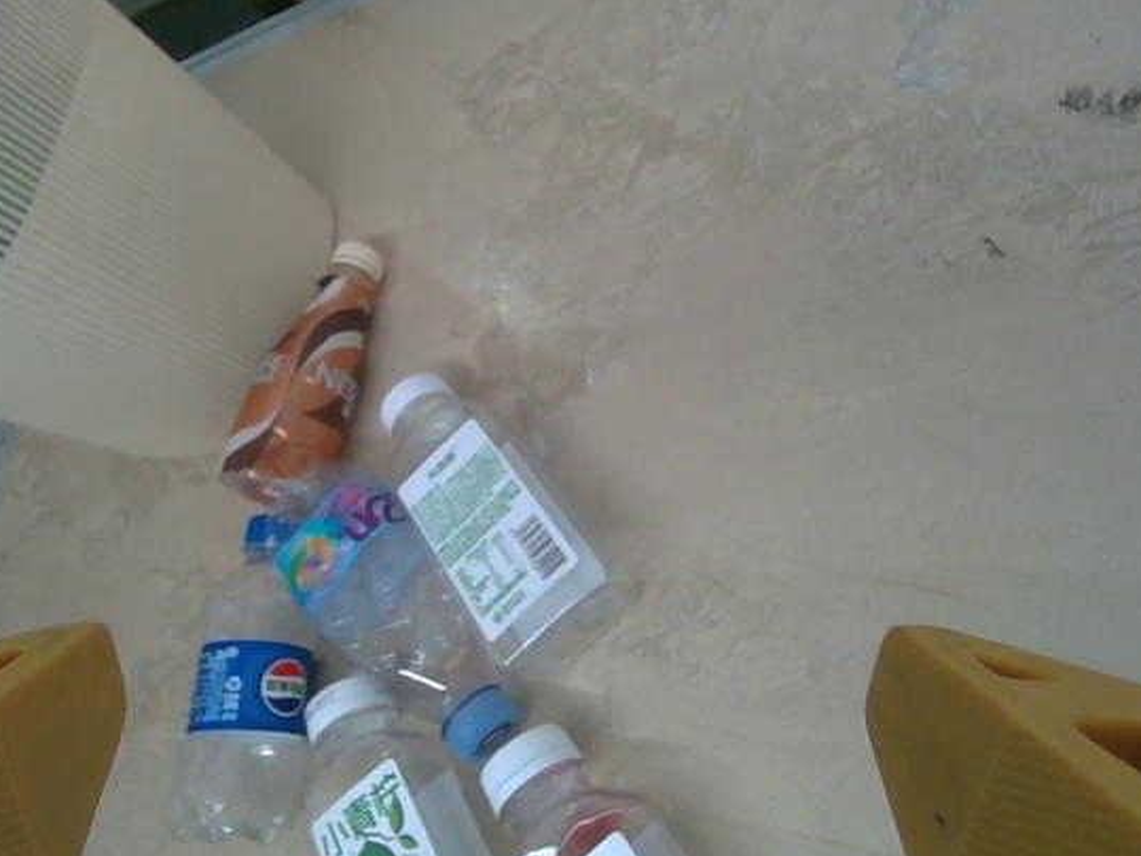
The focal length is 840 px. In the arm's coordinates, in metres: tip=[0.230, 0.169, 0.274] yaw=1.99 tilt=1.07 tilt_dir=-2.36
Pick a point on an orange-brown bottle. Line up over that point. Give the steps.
Orange-brown bottle: pixel (293, 420)
Spot straight below the gripper: (906, 761)
Offset right in the image ≈ -0.261 m
Offset up in the image ≈ 0.172 m
Image right, in the arm's axes = (cos(yaw), sin(yaw)) = (cos(1.99), sin(1.99)) = (-0.407, 0.913)
Image up, in the arm's axes = (-sin(yaw), cos(yaw)) = (-0.913, -0.407)
Move = offset right × image right + offset up × image up = -0.261 × (-0.407, 0.913) + 0.172 × (-0.913, -0.407) = (-0.051, -0.308) m
Goal = tip + move = (0.230, 0.169) + (-0.051, -0.308) = (0.179, -0.139) m
Distance to move = √((-0.051)² + (-0.308)²) = 0.312 m
Already lined up (within 0.02 m)? 0.312 ≥ 0.02, so no
